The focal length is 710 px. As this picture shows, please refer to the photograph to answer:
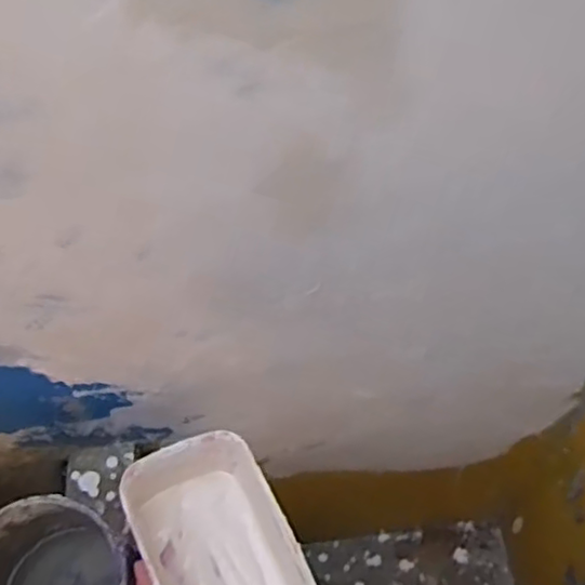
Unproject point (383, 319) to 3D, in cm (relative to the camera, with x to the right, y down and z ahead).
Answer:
(9.3, 2.8, 72.8)

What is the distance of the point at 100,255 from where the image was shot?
592 mm

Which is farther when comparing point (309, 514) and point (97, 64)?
point (309, 514)

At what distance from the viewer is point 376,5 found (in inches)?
16.42

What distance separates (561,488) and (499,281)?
604mm

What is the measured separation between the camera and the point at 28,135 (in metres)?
0.466

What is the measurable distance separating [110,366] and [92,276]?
7.56 inches

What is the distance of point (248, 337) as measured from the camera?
29.49 inches

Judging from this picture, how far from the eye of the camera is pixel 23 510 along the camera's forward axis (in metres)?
0.746

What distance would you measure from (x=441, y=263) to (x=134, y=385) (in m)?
0.381

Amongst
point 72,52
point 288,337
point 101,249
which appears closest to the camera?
point 72,52

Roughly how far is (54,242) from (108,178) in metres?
0.115

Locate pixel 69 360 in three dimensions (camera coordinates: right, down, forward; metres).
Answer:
(-0.237, 0.073, 0.750)

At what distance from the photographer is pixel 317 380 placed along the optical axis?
845 millimetres

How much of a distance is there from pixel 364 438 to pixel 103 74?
762 mm

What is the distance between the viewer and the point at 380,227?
1.967 feet

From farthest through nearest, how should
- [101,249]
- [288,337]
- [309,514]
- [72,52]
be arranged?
[309,514], [288,337], [101,249], [72,52]

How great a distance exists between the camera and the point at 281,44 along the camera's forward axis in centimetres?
43.3

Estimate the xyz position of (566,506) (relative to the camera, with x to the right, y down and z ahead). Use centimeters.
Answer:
(45.2, 35.4, 115.3)

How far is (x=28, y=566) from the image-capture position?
0.823 meters

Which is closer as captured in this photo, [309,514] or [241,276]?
[241,276]

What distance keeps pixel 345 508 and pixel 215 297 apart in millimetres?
1063

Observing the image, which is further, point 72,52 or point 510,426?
point 510,426
